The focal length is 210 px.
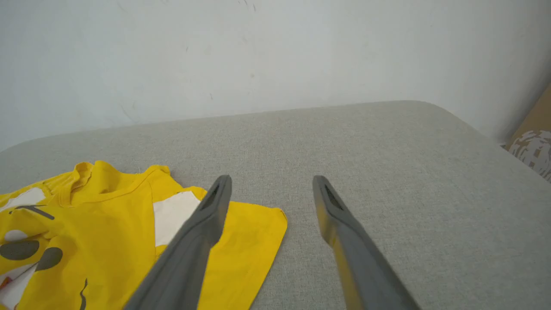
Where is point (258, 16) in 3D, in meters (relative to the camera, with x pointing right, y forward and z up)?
(-0.036, 0.483, 0.317)

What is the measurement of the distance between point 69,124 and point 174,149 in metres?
0.54

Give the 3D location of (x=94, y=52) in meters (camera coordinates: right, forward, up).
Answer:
(-0.447, 0.513, 0.256)

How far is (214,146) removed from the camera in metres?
0.37

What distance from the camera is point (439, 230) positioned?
0.22m

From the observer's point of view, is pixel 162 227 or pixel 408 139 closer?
pixel 162 227

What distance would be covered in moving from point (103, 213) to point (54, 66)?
21.54 inches

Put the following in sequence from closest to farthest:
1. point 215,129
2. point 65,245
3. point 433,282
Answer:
point 433,282, point 65,245, point 215,129

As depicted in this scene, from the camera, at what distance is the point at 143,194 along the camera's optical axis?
27.9 cm

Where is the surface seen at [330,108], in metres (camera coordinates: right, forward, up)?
(0.127, 0.478, 0.104)

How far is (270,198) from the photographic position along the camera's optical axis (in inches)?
10.62

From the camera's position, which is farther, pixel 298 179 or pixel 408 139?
pixel 408 139

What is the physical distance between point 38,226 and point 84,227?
0.06m

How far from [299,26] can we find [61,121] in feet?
2.47

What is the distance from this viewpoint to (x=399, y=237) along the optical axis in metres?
0.22

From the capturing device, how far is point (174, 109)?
62.6 centimetres

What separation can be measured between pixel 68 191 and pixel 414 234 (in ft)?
1.44

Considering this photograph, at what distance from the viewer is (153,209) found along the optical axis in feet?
0.85

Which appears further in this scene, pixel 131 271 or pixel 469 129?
pixel 469 129

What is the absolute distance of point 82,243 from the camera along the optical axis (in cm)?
19.7

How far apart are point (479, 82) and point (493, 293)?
2.267 ft

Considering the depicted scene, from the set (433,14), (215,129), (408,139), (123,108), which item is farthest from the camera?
(123,108)

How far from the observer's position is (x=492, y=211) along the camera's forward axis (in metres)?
0.24
